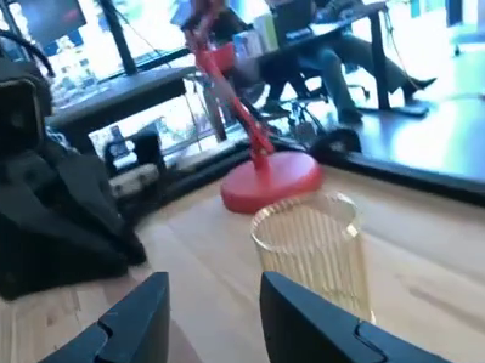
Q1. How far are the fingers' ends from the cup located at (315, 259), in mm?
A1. approx. 178 millimetres

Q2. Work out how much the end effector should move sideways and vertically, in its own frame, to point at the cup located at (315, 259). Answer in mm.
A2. right by 78 millimetres, then down by 64 millimetres

